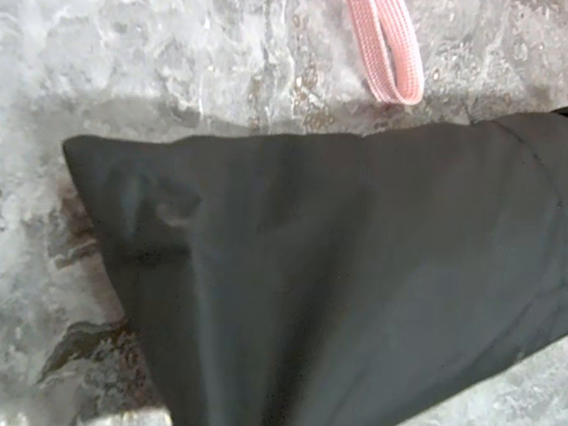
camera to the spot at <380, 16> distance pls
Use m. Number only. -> 0.156
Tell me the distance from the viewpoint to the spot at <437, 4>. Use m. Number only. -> 0.184
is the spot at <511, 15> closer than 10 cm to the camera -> No.
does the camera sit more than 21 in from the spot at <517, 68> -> No.
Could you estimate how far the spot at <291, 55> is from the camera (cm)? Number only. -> 14.4
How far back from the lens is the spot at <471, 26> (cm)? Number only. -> 19.7
